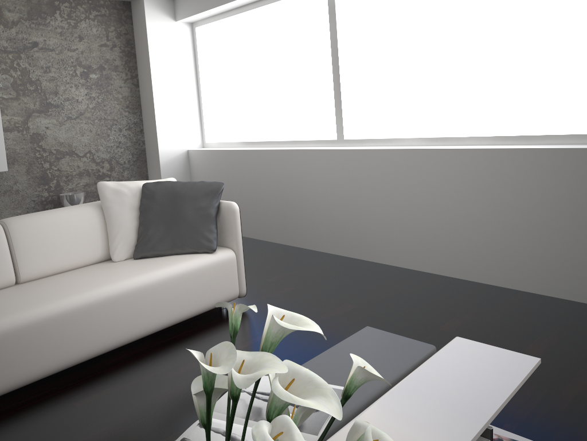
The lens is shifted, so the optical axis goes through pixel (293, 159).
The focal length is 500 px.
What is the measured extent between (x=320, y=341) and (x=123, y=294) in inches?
40.6

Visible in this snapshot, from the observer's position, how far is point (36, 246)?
9.25 ft

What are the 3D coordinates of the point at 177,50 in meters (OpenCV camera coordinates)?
(-1.26, -1.18, 5.49)

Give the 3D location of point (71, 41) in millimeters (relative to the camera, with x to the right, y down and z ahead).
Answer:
(-2192, -1170, 4981)

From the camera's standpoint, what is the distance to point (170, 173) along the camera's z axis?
5.44 m

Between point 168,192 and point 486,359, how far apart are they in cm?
213

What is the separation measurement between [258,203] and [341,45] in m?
1.66

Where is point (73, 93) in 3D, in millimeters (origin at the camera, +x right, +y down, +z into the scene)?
(-2182, -652, 4997)

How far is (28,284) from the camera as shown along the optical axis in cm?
271

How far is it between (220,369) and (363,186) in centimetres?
314

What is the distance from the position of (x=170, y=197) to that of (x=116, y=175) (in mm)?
2411

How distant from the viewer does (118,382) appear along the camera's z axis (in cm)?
233

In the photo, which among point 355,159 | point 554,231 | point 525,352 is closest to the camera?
point 525,352

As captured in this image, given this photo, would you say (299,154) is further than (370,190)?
Yes

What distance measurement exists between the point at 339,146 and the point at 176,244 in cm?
176

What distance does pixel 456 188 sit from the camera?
3308 mm

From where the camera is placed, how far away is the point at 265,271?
3847 millimetres

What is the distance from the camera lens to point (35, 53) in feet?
15.6

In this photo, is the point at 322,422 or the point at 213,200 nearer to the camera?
the point at 322,422

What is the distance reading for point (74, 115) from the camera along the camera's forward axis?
16.4 feet

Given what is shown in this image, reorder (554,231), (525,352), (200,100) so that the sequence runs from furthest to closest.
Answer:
(200,100), (554,231), (525,352)

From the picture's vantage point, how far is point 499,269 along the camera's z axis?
10.4 ft

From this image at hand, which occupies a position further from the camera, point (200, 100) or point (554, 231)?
point (200, 100)
